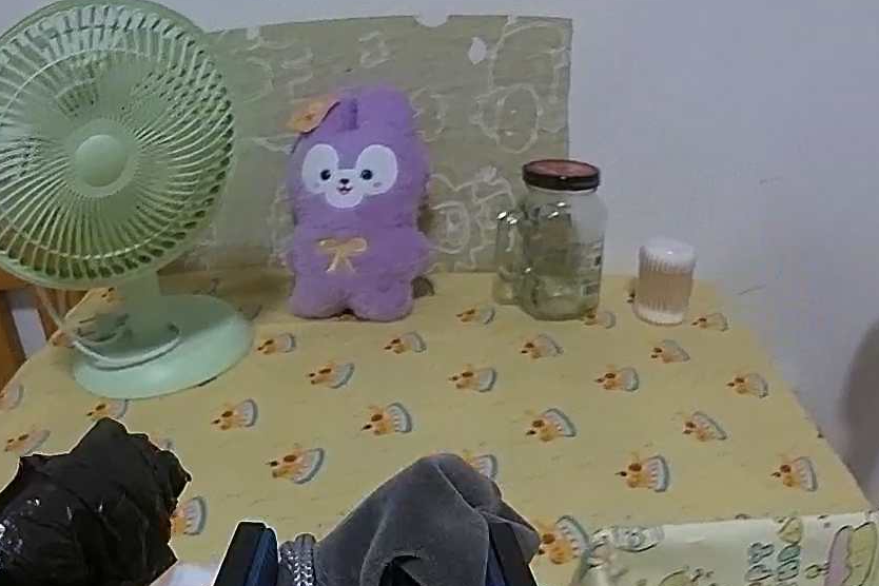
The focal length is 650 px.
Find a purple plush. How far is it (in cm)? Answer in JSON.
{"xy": [357, 171], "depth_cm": 57.4}
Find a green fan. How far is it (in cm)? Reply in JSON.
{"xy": [89, 138], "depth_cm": 37.1}
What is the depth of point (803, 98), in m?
0.550
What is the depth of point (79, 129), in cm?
37.0
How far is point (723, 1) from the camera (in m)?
0.515
